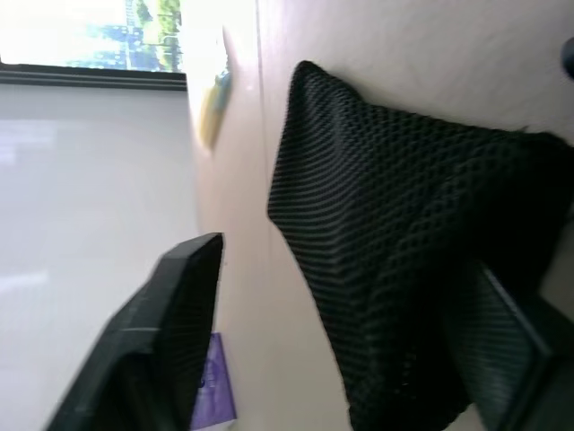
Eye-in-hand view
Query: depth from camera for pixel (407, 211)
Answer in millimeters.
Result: Somewhere near 92 mm.
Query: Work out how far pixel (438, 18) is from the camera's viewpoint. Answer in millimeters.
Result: Estimated at 99 mm.
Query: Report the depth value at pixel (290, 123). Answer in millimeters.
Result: Its depth is about 181 mm.
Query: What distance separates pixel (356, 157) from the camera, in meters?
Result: Its depth is about 0.118 m.
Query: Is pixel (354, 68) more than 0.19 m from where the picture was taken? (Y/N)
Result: N
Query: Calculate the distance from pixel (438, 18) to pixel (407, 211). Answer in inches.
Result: I'd say 2.2 in.
